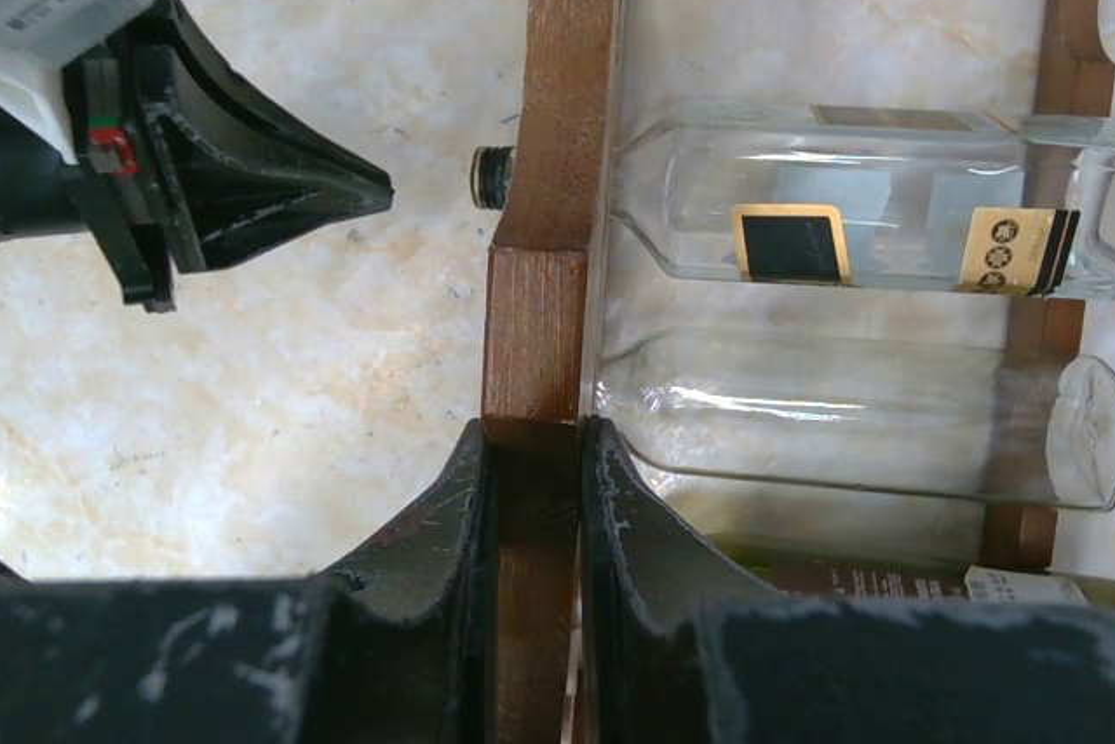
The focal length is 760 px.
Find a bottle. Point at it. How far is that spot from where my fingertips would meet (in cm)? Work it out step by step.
Where the fingertips would meet: at (548, 435), depth ≈ 14.9 cm
Bottle: at (831, 196), depth ≈ 27.8 cm
Forward = object depth - fingertip depth = 27.8 - 14.9 = 12.9 cm
Right of the fingertips ≈ 10.1 cm
Down from the fingertips ≈ -7.0 cm
Total distance = sqrt(forward^2 + right^2 + down^2) = sqrt(12.9^2 + 10.1^2 + (-7.0)^2) = 17.8 cm
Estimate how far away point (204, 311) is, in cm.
38.8
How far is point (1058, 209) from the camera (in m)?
0.272
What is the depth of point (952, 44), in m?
0.355
